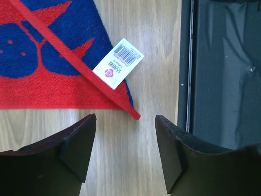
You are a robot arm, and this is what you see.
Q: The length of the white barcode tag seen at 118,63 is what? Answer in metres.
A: 0.050 metres
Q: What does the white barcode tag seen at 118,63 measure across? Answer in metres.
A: 0.030 metres
